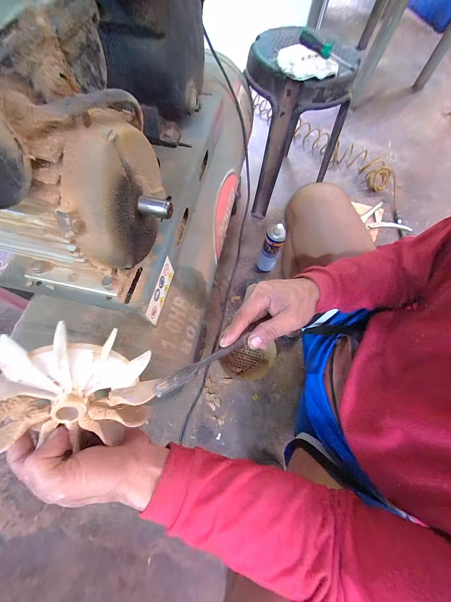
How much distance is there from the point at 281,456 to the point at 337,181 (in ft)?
3.859

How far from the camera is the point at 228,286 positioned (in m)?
0.835

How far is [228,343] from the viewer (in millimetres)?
264

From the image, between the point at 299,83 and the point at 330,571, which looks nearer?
the point at 330,571

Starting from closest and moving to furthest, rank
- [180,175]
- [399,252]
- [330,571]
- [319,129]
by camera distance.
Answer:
[330,571]
[399,252]
[180,175]
[319,129]

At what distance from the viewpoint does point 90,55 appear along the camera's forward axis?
7.59 inches

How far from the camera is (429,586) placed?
0.175m

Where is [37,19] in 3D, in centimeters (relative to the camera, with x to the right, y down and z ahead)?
(-12.8, -19.2, 15.2)

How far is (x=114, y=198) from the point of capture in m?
0.201

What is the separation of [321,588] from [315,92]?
930 millimetres

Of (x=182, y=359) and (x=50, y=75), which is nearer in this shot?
(x=50, y=75)

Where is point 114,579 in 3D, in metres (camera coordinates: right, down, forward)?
(-0.260, 0.650, 0.521)

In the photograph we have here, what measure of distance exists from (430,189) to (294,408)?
1214mm

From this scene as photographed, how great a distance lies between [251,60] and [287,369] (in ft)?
2.992

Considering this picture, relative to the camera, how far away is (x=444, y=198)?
3.402ft

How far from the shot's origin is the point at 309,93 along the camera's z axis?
60.7 centimetres

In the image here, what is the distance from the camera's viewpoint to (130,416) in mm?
226

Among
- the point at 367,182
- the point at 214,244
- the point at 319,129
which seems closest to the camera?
the point at 214,244

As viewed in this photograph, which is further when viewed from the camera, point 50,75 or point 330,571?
point 330,571

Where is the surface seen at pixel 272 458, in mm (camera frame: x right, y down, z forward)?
(131, 440, 621)

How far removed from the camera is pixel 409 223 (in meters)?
1.015

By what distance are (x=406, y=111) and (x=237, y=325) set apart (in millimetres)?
1740

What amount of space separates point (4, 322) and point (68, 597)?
2.515ft
